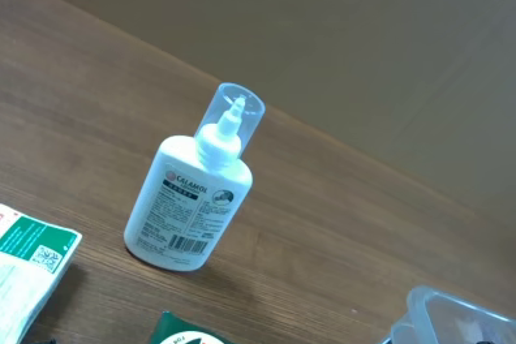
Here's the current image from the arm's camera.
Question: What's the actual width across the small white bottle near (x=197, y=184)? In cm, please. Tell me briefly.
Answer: The small white bottle near (x=197, y=184) measures 6.1 cm across.

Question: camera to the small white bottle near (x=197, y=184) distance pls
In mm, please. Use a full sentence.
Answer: Relative to the camera, the small white bottle near (x=197, y=184) sits at a depth of 259 mm.

